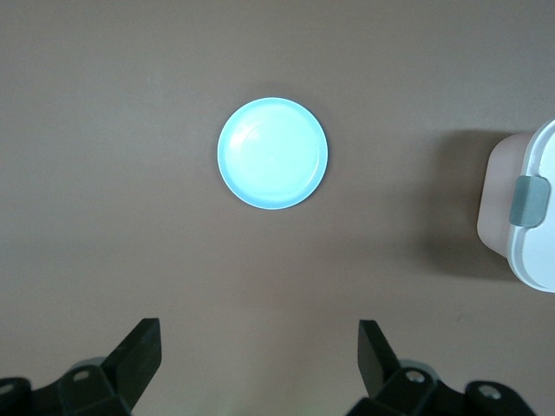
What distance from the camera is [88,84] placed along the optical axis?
0.576 metres

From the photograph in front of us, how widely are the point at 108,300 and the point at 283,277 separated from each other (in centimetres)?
33.7

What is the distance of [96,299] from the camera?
2.098 ft

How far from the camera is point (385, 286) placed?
61.1cm

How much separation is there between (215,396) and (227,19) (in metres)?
0.694

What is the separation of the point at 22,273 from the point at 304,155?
0.580 metres

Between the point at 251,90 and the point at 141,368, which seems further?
the point at 251,90

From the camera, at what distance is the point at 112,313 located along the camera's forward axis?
2.109 ft

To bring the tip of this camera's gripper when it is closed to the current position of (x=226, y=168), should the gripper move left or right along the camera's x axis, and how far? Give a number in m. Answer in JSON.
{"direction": "left", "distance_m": 0.081}

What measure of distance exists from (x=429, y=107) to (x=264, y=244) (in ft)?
1.204

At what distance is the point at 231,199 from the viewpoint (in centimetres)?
59.8

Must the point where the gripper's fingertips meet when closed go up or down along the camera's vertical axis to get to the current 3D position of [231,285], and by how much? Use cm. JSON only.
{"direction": "down", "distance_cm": 7.5}

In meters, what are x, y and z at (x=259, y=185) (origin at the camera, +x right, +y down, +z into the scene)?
(-0.036, -0.045, 0.586)

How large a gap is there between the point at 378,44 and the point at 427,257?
14.72 inches

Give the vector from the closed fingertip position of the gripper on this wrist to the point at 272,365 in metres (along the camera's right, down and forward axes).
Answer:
(-0.004, 0.234, 0.481)

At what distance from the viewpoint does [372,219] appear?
1.943ft

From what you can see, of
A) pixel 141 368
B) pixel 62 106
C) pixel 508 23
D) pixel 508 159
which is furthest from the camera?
pixel 62 106

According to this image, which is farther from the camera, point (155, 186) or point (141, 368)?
point (155, 186)

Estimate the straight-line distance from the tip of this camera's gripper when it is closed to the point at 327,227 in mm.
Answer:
445

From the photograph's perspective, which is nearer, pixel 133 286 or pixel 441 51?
pixel 441 51

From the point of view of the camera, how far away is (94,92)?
0.578 metres

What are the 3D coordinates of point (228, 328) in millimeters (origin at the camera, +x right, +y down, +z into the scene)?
(-98, 221, 637)

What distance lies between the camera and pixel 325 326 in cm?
62.8

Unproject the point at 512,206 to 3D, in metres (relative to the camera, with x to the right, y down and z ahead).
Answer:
(0.304, -0.007, 0.437)

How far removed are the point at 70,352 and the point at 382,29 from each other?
827 millimetres

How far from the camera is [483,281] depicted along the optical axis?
0.601 metres

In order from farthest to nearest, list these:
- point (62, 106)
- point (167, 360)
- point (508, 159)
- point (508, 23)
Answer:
1. point (167, 360)
2. point (62, 106)
3. point (508, 23)
4. point (508, 159)
